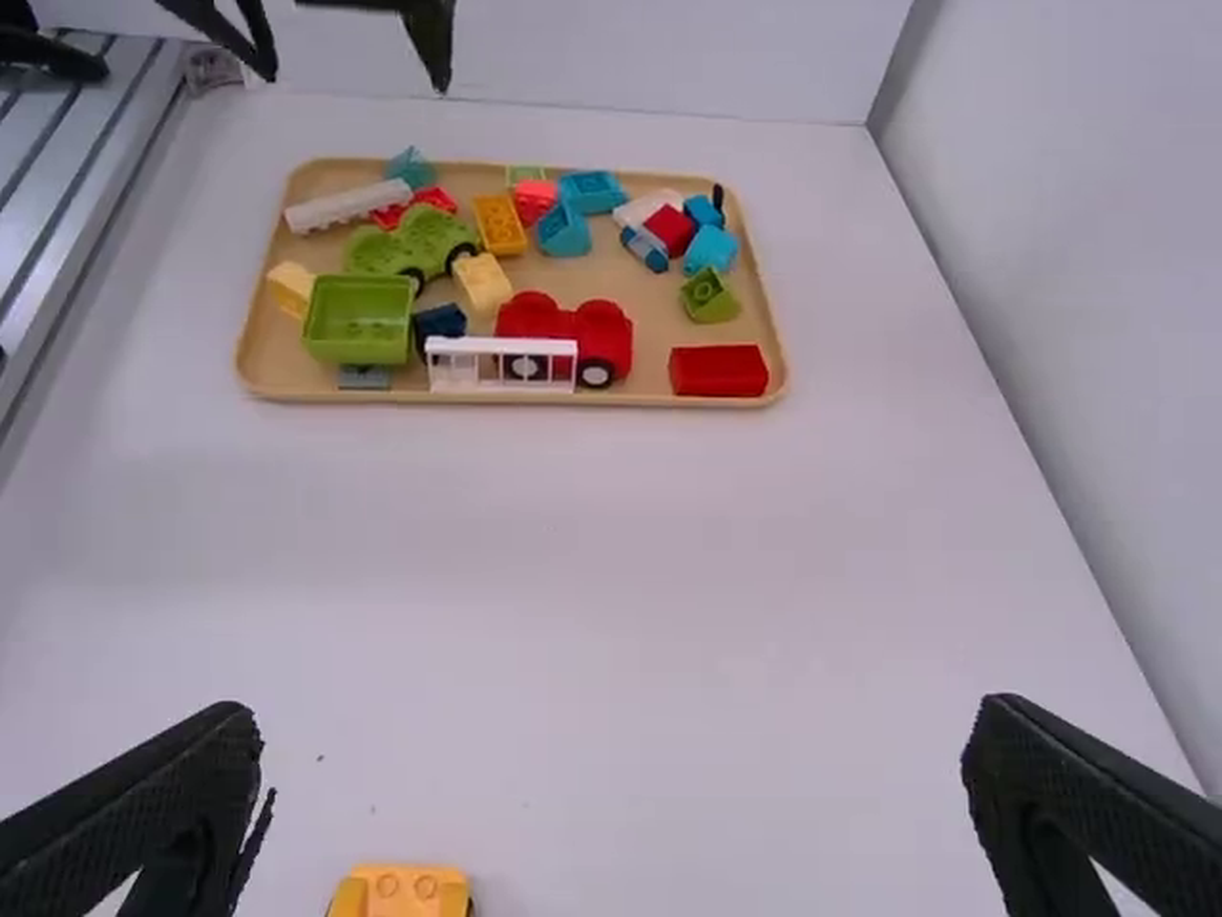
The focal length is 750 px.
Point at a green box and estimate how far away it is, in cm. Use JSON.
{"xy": [358, 319], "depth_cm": 49.8}
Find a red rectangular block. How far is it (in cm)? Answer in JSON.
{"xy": [722, 371], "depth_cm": 51.8}
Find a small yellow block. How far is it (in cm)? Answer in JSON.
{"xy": [503, 234], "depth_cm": 57.8}
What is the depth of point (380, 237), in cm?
55.3
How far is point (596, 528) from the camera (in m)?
0.460
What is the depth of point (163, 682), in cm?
37.5
